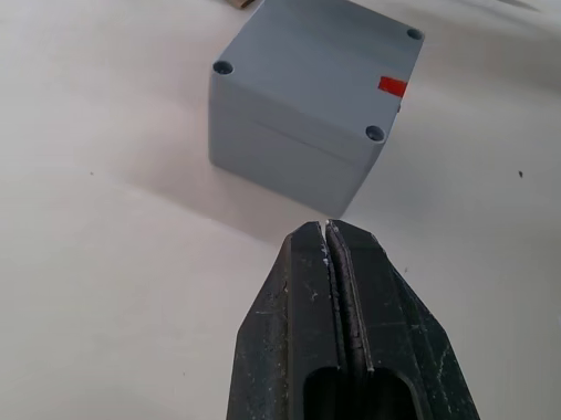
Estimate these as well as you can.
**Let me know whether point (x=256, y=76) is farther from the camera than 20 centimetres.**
nope

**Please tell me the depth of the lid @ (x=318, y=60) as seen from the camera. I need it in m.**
0.174 metres

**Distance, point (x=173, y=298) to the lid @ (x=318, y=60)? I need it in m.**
0.112 metres

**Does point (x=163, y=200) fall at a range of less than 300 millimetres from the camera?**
yep

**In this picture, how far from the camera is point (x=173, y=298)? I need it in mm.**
175 millimetres

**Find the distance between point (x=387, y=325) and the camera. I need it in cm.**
6.4 centimetres

